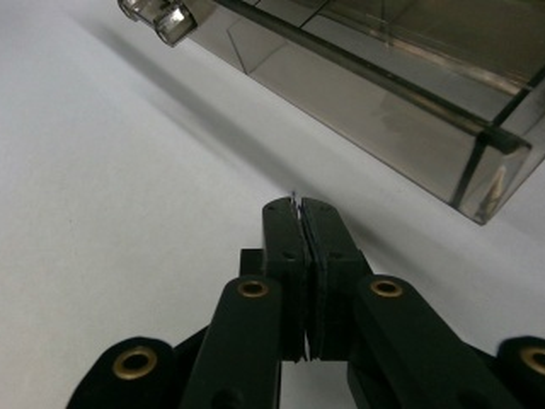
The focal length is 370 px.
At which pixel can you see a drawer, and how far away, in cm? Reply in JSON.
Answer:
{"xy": [380, 103], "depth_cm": 7.1}

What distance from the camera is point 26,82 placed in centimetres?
20.6

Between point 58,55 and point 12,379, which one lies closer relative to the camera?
point 12,379

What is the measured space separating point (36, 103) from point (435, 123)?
0.21m

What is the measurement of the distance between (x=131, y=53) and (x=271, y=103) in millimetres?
93

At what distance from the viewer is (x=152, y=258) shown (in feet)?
0.43

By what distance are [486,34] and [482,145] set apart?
0.11m

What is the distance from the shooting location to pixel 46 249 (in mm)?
145

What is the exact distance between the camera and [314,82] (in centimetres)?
8.6

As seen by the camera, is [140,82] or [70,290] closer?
[70,290]

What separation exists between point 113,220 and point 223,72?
84mm

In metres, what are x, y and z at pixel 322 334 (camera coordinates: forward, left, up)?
(0.077, -0.010, -0.027)

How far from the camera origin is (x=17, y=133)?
0.606ft

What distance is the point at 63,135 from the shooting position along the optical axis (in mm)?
176

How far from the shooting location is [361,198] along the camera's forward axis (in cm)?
12.7

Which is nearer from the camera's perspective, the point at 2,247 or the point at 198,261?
the point at 198,261

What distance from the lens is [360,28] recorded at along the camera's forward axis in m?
0.16

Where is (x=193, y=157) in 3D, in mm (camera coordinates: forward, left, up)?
(151, 32, 19)
